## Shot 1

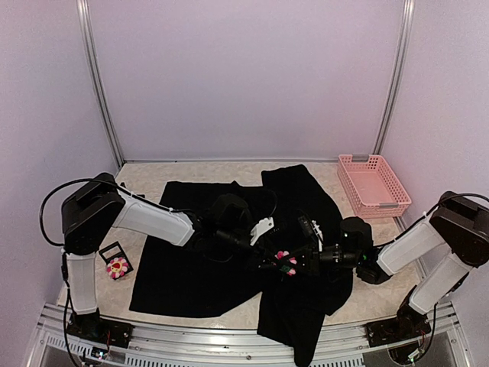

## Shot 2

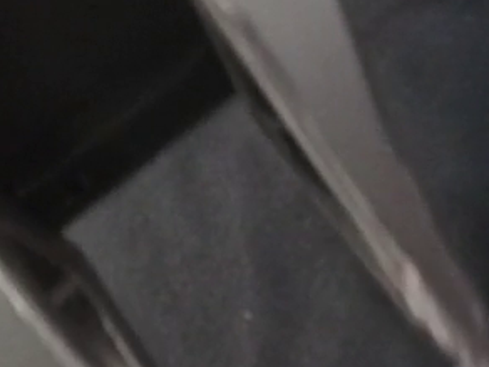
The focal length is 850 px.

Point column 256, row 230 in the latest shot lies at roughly 25.2 centimetres from the camera.
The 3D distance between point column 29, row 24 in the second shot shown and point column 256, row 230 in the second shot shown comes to 14.5 centimetres.
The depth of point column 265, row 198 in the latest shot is 25.7 centimetres.
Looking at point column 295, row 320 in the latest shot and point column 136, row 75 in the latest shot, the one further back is point column 295, row 320 in the latest shot.
